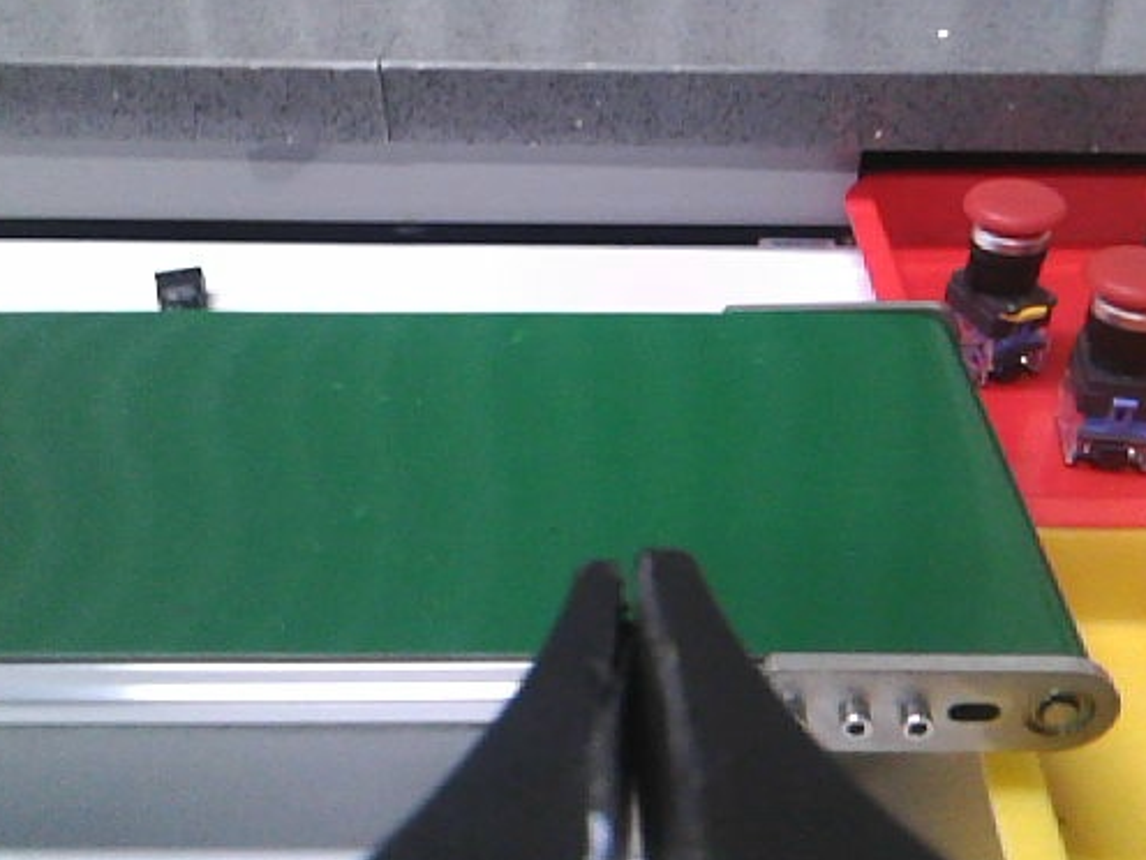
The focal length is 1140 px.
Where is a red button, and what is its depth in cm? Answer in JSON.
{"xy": [1010, 209], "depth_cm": 43.1}
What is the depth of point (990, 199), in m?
0.437
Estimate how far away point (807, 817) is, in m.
0.070
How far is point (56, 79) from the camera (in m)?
0.527
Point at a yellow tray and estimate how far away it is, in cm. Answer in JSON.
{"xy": [1098, 828], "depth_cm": 30.3}
